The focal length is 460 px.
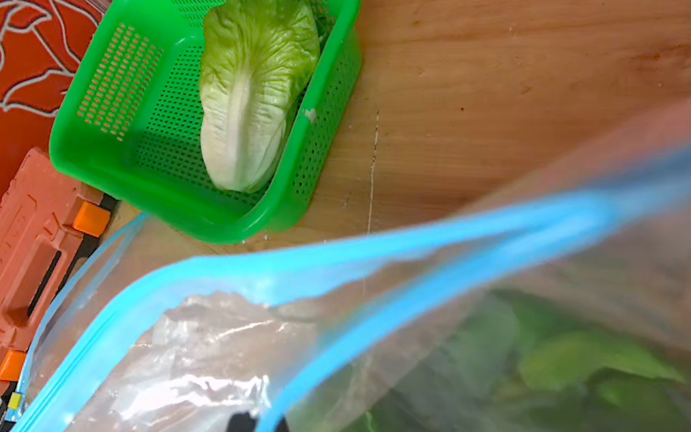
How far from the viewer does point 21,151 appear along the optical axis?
665 millimetres

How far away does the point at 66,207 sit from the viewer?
524 millimetres

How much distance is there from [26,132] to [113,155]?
0.817 feet

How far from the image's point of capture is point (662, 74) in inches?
14.00

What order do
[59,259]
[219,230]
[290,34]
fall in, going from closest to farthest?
1. [219,230]
2. [290,34]
3. [59,259]

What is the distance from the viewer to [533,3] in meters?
0.410

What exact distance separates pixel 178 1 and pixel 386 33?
0.281 metres

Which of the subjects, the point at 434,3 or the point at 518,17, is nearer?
the point at 518,17

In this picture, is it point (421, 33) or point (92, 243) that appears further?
point (92, 243)

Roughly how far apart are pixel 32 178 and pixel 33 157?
3.6 cm

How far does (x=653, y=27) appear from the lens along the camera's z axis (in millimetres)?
367

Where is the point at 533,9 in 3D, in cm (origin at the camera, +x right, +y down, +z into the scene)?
(15.2, -16.3, 40.9)

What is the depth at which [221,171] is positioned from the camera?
421 mm

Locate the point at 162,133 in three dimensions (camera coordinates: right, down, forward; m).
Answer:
(-0.247, -0.103, 0.571)

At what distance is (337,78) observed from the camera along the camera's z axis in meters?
0.405

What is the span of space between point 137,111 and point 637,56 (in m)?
0.544

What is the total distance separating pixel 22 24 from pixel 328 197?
60.4 centimetres

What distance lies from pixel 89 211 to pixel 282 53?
32.2 centimetres

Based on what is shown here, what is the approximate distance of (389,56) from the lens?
0.455m

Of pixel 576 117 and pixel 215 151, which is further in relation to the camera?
pixel 215 151

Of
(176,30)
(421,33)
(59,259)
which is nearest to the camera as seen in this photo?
(421,33)

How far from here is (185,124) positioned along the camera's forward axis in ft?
1.814

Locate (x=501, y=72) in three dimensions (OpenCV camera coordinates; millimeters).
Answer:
(124, -113, 404)
